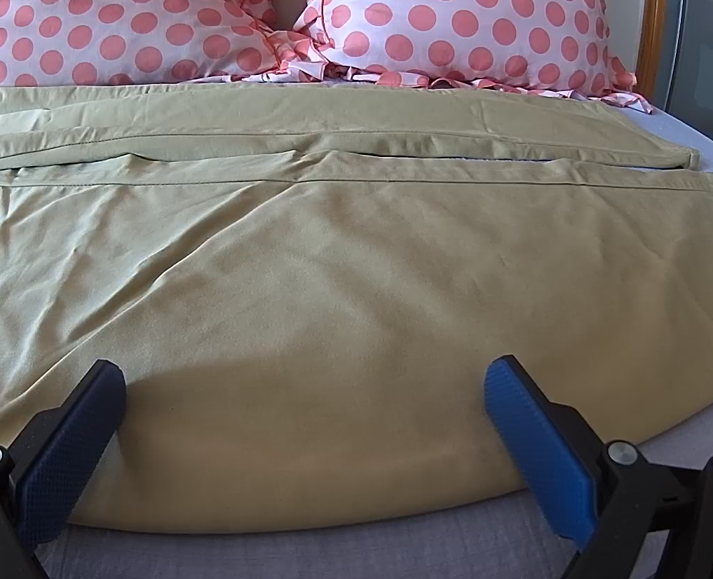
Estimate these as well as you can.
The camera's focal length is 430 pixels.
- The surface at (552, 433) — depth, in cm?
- 8.1 cm
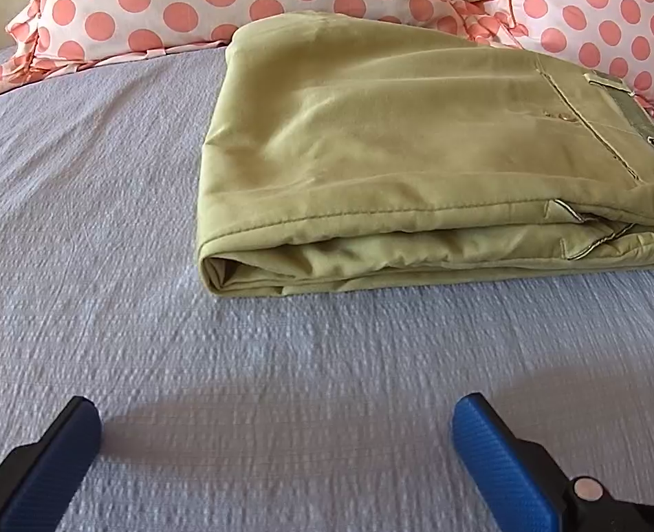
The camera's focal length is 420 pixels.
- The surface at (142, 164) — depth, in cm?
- 19.4 cm
